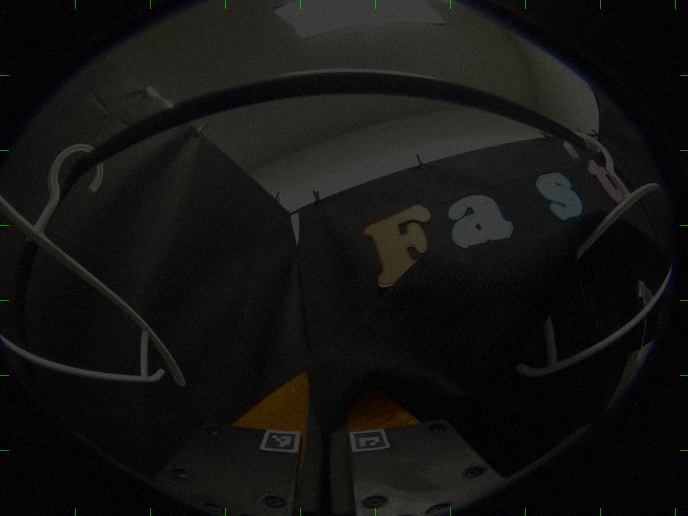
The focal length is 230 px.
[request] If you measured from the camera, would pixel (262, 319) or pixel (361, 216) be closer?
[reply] pixel (262, 319)
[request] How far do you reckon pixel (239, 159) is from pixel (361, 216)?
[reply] approximately 1.653m
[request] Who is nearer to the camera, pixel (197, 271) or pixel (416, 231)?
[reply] pixel (197, 271)
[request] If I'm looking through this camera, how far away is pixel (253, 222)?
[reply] approximately 0.879m
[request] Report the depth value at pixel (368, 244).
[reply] approximately 0.905m
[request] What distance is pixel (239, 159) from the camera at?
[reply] approximately 1.886m
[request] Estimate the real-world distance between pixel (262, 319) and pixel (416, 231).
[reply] approximately 0.648m
